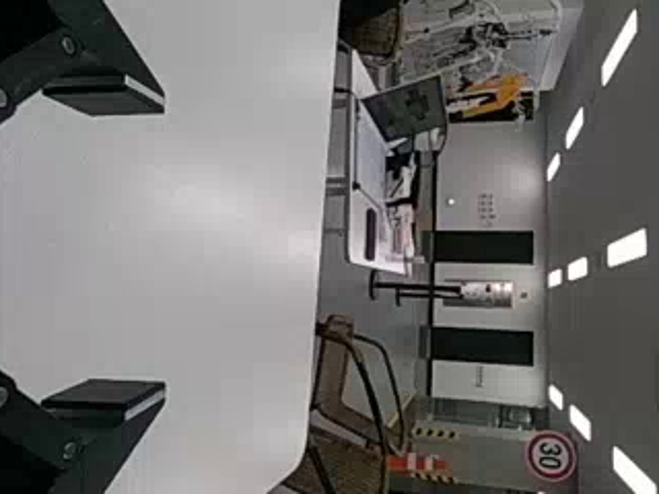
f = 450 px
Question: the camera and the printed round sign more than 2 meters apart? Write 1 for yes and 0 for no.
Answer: 1

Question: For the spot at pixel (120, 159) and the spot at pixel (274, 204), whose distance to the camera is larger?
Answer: The spot at pixel (274, 204)

